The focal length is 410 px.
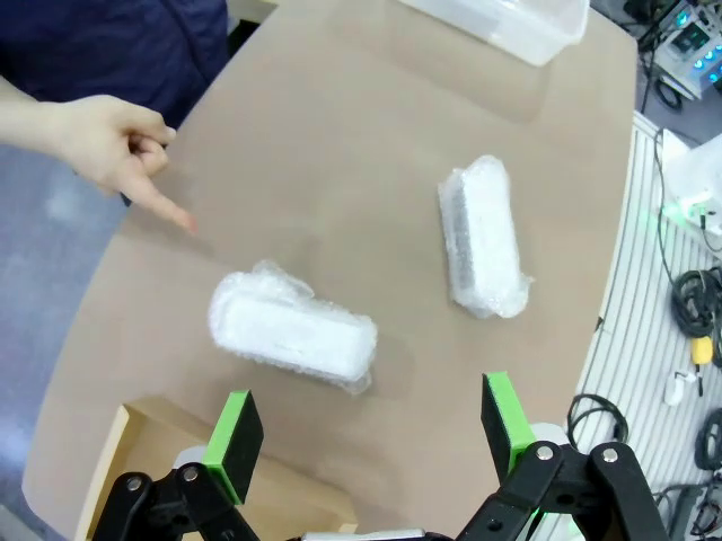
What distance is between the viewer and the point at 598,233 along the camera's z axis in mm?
510

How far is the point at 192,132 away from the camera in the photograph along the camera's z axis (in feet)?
1.524

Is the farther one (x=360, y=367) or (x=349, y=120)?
(x=349, y=120)

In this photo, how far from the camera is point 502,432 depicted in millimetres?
108

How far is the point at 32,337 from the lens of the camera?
123.8 cm

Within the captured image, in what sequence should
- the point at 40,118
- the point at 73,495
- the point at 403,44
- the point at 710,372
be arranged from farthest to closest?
the point at 710,372
the point at 403,44
the point at 73,495
the point at 40,118

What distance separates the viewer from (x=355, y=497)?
1.349 ft

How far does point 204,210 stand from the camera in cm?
44.9

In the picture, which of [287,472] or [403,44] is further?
[403,44]

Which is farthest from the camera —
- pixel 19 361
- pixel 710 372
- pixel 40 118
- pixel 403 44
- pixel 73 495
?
pixel 19 361

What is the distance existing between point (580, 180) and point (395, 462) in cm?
45.2

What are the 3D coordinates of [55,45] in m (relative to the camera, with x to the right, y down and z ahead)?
(-0.356, -0.267, 0.319)

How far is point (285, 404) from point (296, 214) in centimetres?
21.2

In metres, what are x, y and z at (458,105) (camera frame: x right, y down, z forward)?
(0.128, -0.234, 0.518)

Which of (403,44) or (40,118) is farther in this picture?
(403,44)

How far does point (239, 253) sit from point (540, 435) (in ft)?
1.307

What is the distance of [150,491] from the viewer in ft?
0.276

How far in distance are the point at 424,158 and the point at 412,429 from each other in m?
0.325

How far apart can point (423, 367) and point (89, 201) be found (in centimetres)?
152.0

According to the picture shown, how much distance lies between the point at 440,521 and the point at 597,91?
687 mm

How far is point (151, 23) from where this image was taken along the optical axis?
407 millimetres

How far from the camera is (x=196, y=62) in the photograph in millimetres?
539

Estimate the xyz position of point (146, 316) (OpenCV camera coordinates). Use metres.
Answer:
(-0.247, 0.044, 0.419)
